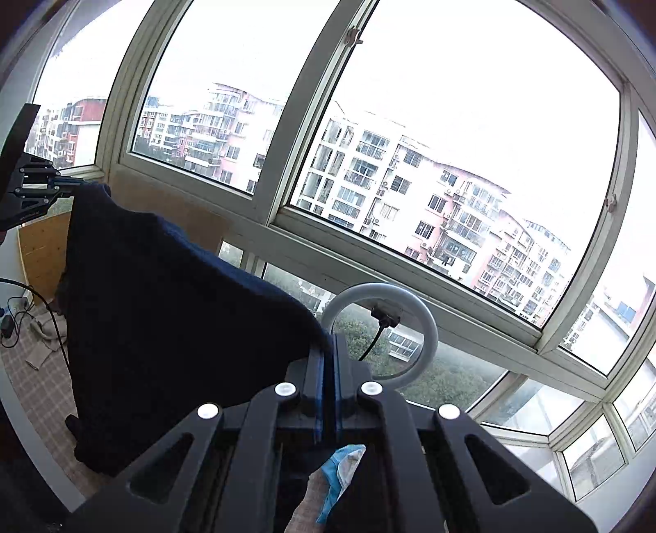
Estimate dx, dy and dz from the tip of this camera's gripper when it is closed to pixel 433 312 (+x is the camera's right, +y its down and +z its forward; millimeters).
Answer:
(257, 58, 442)

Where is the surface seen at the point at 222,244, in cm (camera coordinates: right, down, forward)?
(-28.0, -7.5, 62.8)

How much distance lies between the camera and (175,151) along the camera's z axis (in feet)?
2.043

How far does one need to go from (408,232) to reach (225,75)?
2.257 feet

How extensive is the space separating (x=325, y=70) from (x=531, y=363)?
3.178 ft

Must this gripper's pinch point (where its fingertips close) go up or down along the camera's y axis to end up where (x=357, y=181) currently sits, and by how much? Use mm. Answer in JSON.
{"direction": "up", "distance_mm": 262}

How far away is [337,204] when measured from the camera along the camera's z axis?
61.6cm

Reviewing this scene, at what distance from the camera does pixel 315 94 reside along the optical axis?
478 mm

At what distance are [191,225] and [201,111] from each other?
1.161 ft

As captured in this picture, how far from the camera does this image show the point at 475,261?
0.583 meters

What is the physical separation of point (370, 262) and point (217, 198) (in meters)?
0.429

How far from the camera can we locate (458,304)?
586 mm

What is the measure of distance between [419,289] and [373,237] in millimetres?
175

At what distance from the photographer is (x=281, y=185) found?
574 millimetres

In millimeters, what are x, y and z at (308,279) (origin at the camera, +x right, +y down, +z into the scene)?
(-47, 16, 611)

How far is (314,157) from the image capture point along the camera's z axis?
0.587 meters

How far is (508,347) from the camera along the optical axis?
547 millimetres

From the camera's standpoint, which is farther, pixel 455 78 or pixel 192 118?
pixel 192 118

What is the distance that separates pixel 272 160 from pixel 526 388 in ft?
3.842

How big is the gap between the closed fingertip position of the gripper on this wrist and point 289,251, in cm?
49.1

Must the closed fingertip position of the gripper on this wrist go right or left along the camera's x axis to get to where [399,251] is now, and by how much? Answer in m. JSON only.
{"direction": "right", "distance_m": 0.182}

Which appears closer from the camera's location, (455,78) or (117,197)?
(455,78)

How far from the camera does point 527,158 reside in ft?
1.468

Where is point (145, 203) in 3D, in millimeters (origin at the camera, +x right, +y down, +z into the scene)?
(-552, -210, 601)
